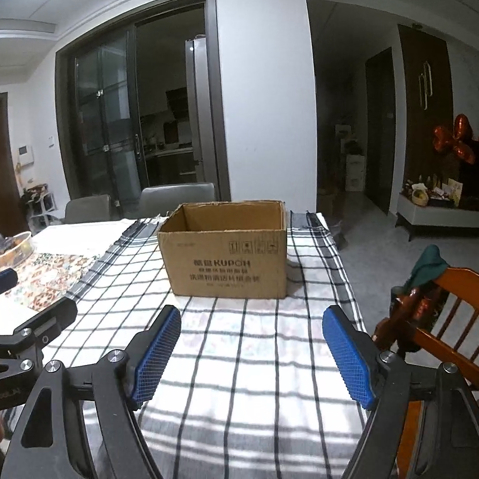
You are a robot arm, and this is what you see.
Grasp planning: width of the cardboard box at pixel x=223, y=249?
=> around 8.9 inches
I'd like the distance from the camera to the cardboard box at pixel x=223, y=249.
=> around 15.9 inches
